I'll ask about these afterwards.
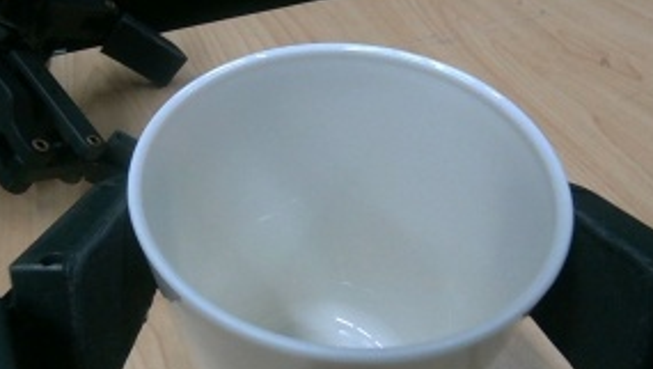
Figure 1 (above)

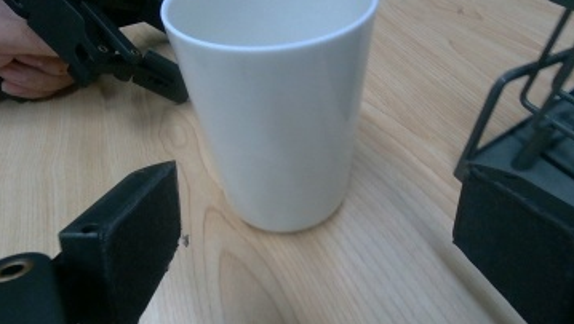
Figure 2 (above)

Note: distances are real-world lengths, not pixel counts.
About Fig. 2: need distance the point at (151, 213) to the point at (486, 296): approx. 14.1 cm
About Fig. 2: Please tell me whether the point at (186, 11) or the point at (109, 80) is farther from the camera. the point at (109, 80)
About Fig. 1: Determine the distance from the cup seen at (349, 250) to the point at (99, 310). approx. 8.0 cm
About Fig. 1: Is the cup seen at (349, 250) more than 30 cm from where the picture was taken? nope
